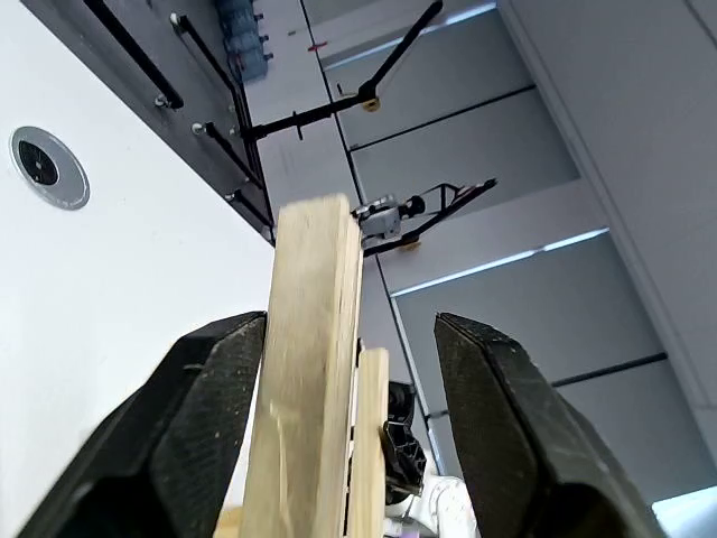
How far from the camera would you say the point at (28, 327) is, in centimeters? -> 19.9 cm
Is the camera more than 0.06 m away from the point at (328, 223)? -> yes
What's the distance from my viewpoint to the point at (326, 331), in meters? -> 0.096 m
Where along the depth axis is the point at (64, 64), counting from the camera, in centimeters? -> 28.2 cm
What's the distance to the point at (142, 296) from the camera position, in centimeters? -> 30.2 cm
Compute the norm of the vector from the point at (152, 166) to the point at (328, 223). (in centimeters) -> 35.8 cm
